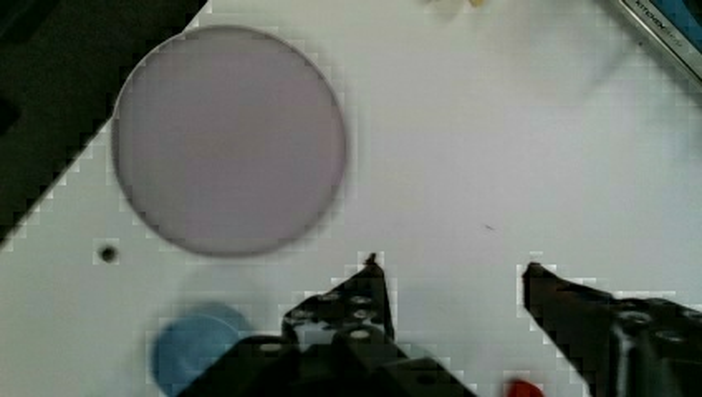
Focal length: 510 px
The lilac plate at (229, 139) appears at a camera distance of 18.1 in.
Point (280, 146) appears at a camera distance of 18.5 in.
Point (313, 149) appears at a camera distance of 18.9 in.
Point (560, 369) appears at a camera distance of 20.4 in.
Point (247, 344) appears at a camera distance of 4.1 in.
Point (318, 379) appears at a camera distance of 4.0 in.
